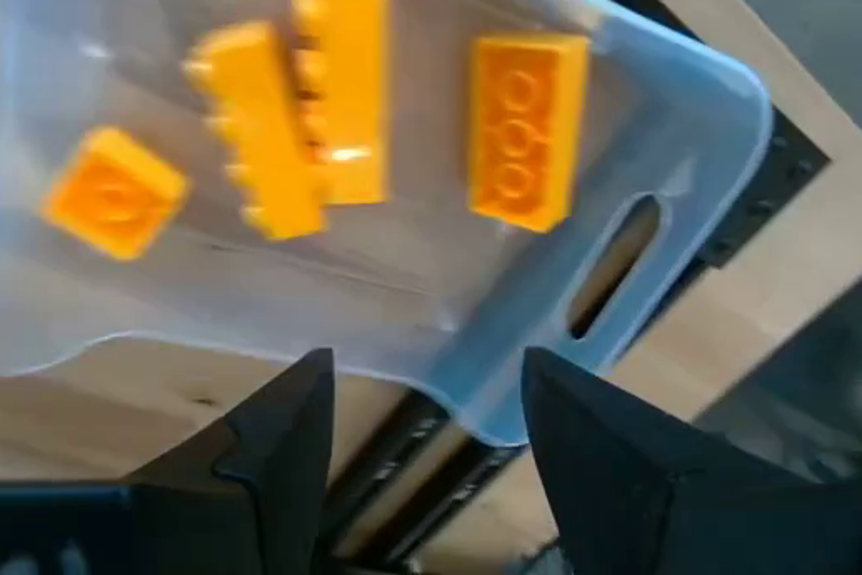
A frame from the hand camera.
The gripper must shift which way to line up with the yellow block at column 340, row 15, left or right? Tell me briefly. Left!
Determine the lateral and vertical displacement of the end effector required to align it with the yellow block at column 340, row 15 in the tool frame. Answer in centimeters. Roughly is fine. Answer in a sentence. It's 2 centimeters left and 7 centimeters up in the gripper's frame.
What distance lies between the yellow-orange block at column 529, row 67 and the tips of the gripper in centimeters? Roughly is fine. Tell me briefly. I estimate 12 centimeters.
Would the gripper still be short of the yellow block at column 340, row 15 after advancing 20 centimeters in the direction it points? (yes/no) No
